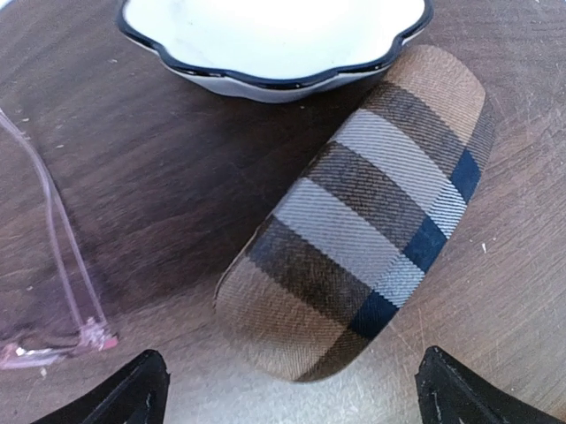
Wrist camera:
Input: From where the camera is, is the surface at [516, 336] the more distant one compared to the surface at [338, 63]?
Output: yes
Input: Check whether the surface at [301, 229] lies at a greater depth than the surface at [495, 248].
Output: no
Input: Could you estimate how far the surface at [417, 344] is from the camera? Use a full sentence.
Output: The distance between the lens and the surface at [417, 344] is 134 millimetres.
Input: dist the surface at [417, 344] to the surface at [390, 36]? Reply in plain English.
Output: Straight-line distance, the surface at [417, 344] to the surface at [390, 36]: 144 millimetres.
